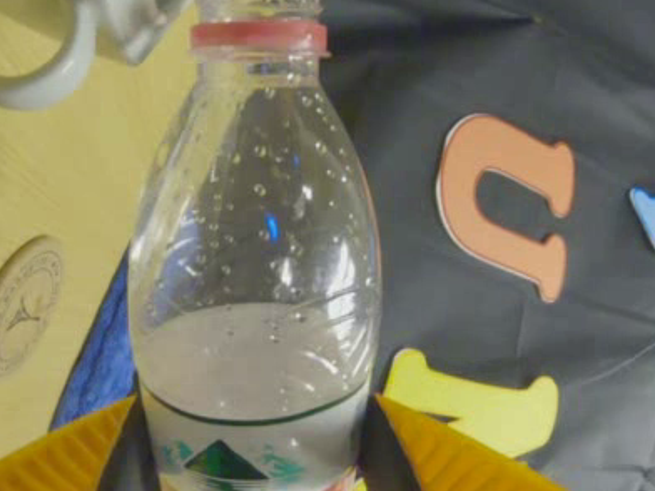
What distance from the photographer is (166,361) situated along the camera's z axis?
0.119m

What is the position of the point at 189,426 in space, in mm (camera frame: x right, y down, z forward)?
(-32, 51, 122)

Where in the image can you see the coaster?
(14, 308)

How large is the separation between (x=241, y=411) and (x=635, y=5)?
1329 mm

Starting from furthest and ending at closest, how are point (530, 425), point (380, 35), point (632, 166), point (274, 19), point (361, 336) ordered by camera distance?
point (632, 166) > point (380, 35) > point (530, 425) > point (361, 336) > point (274, 19)

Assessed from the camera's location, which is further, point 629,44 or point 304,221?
point 629,44

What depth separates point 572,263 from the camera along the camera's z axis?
0.944 m

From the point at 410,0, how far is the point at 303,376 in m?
1.140

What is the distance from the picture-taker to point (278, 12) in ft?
0.346

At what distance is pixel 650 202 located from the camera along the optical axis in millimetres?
1121

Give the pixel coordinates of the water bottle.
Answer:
[258,291]

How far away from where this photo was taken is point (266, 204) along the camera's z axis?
0.113 meters

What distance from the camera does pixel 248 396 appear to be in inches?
4.65

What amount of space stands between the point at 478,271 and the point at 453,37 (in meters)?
0.570

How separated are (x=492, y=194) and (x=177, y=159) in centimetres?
87.2

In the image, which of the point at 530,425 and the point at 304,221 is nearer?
the point at 304,221

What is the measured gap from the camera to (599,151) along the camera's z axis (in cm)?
109.6

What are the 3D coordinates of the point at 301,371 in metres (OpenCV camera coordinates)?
(-0.005, 0.033, 0.120)

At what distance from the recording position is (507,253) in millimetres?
888
